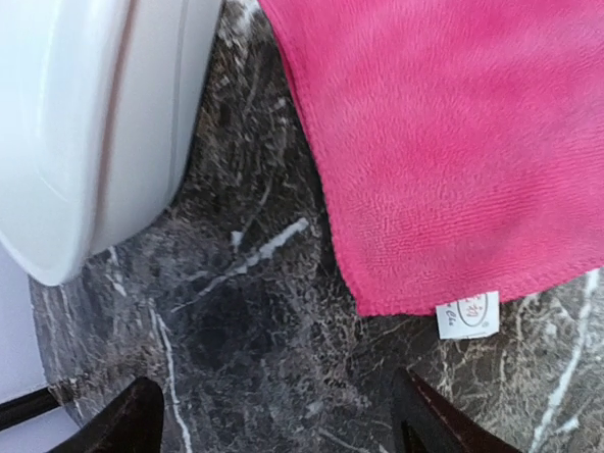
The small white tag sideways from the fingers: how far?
7.5 cm right.
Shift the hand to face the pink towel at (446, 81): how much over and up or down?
6.0 cm right, then 8.5 cm up.
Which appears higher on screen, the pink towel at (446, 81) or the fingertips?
The pink towel at (446, 81).
